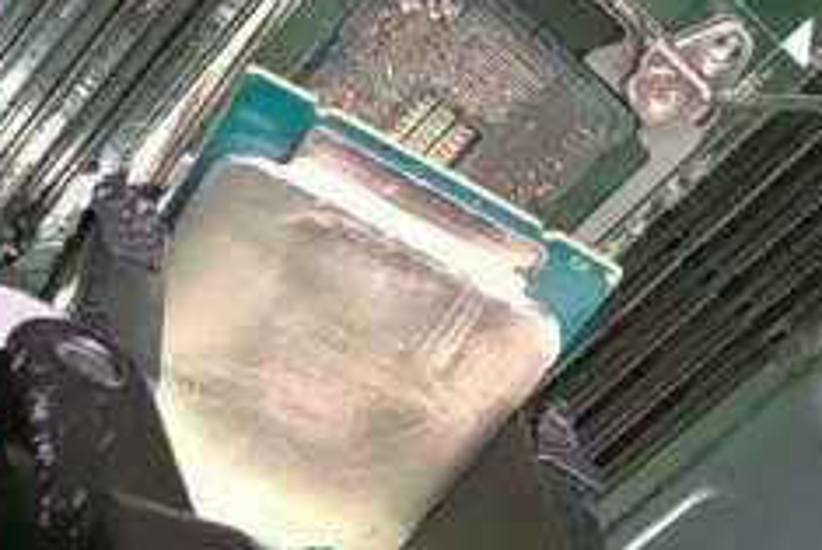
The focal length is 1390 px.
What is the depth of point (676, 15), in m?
0.232
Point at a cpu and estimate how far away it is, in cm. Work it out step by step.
Pixel: (355, 327)
Opposite edges: (165, 249), (491, 433)
Size in pixels = sqrt((491 - 165)^2 + (433 - 249)^2) = 374 px
Real size: about 4.1 cm
Distance from the camera = focal length * real size / size in pixels = 1390 * 4.1 / 374 = 15.2 cm
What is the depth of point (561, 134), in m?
0.242
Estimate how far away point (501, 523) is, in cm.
14.4
